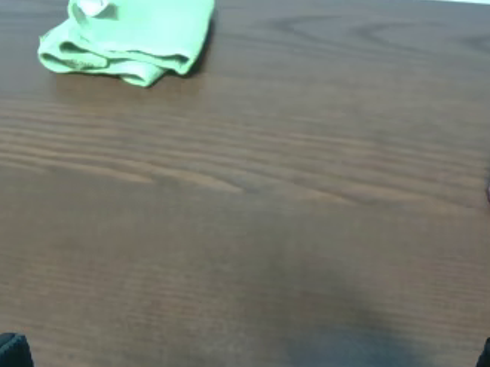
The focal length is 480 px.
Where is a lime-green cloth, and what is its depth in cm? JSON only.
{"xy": [132, 31], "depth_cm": 42.5}
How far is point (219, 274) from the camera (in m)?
0.277
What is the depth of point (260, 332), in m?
0.252
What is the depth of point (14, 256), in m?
0.281
